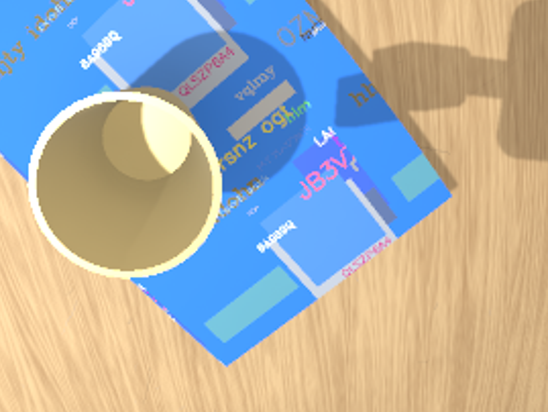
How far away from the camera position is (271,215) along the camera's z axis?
30.2cm

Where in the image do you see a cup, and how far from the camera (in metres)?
(125, 182), 0.275 metres

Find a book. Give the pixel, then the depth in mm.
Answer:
[221, 52], 271 mm

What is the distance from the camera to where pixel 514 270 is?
34.9cm

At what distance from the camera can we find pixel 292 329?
34.7cm

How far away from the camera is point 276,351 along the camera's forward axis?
352mm

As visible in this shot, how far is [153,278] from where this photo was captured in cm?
30.7

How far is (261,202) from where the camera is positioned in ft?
0.981

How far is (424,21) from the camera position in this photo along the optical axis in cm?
29.1

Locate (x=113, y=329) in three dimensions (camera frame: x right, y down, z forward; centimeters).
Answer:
(-9.7, 7.4, 33.5)

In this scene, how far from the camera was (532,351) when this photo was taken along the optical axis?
37.4cm
